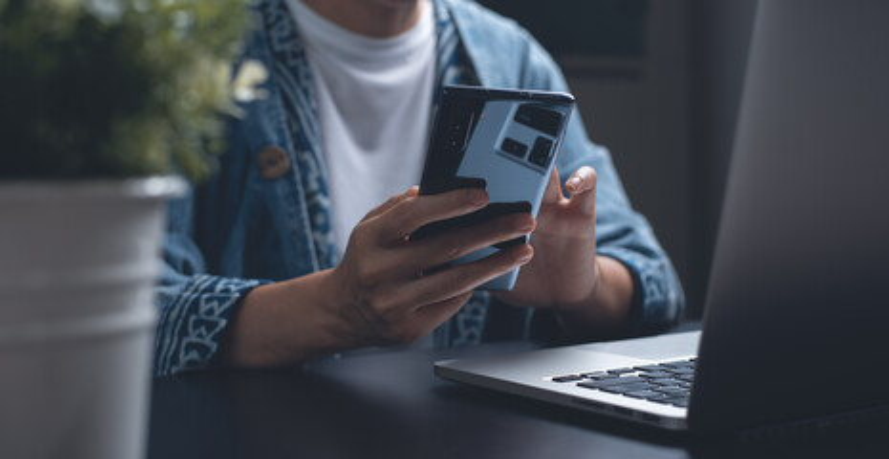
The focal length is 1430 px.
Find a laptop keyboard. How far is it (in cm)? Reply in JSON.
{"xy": [641, 381], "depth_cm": 81.2}
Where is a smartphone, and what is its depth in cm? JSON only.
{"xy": [494, 155], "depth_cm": 86.4}
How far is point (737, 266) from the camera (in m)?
0.70
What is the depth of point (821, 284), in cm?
72.6
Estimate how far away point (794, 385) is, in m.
0.73
